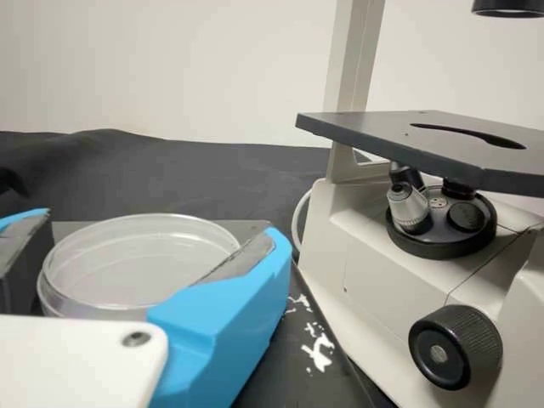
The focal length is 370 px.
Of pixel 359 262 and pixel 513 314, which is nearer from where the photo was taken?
pixel 513 314

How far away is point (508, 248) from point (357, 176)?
0.138 meters

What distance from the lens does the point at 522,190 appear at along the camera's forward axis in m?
0.178

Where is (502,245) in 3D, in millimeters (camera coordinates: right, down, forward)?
(169, 29, 270)

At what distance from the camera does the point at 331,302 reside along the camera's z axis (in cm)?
34.7

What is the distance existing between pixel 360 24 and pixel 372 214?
0.163 meters

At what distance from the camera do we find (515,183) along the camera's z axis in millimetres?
178

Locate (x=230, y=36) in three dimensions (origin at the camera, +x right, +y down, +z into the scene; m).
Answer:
(-0.082, -0.367, 0.811)

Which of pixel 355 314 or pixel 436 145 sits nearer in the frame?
pixel 436 145

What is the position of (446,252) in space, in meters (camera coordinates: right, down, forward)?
(0.128, 0.035, 0.269)

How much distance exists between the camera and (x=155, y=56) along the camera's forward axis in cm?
84.3

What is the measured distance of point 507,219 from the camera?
29.9 centimetres

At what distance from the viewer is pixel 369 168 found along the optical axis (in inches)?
14.22

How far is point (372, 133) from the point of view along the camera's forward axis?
24.7 cm

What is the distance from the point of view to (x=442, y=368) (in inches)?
8.40

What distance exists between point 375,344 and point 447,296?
0.082 meters

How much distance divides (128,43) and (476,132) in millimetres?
779

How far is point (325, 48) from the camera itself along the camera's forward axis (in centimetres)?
81.3

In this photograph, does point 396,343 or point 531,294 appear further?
point 396,343

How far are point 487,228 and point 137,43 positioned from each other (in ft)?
2.659

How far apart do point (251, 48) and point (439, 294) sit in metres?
0.719
